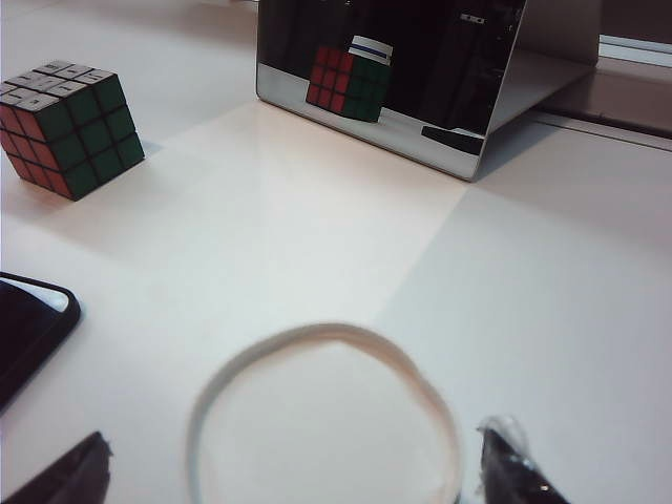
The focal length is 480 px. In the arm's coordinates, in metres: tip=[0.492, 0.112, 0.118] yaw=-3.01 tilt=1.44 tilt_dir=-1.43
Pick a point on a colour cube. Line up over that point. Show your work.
Colour cube: at (68, 133)
Where the gripper would land: (297, 436)
Gap right in the picture ≈ -0.150 m
Gap up in the picture ≈ 0.197 m
Picture right, in the arm's axes = (cos(yaw), sin(yaw)) = (cos(-3.01), sin(-3.01)) = (-0.991, -0.131)
Picture up, in the arm's axes = (-sin(yaw), cos(yaw)) = (0.131, -0.991)
Move = gap right * picture right + gap up * picture up = -0.150 * (-0.991, -0.131) + 0.197 * (0.131, -0.991) = (0.174, -0.176) m
Target = tip + move = (0.492, 0.112) + (0.174, -0.176) = (0.666, -0.064) m
Distance to move = sqrt(0.174^2 + (-0.176)^2) = 0.247 m
Lined up to begin with (within 0.02 m)? 0.247 >= 0.02, so no
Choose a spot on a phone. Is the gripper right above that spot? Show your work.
Phone: at (40, 312)
Where the gripper would land: (297, 436)
Gap right in the picture ≈ -0.128 m
Gap up in the picture ≈ 0.094 m
Picture right, in the arm's axes = (cos(yaw), sin(yaw)) = (cos(-3.01), sin(-3.01)) = (-0.991, -0.131)
Picture up, in the arm's axes = (-sin(yaw), cos(yaw)) = (0.131, -0.991)
Move = gap right * picture right + gap up * picture up = -0.128 * (-0.991, -0.131) + 0.094 * (0.131, -0.991) = (0.139, -0.076) m
Target = tip + move = (0.492, 0.112) + (0.139, -0.076) = (0.631, 0.036) m
Distance to move = sqrt(0.139^2 + (-0.076)^2) = 0.158 m
Lined up (within 0.02 m)? 0.158 >= 0.02, so no
